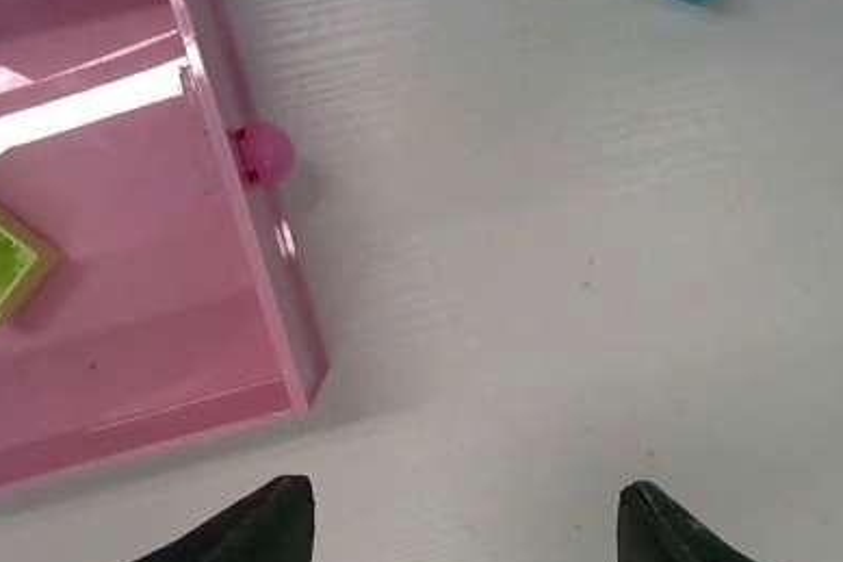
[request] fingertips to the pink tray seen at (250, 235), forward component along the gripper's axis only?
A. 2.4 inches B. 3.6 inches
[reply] B
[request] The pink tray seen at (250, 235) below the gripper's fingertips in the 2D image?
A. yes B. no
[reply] B
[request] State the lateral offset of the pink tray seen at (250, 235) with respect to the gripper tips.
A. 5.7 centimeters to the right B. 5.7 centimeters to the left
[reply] B
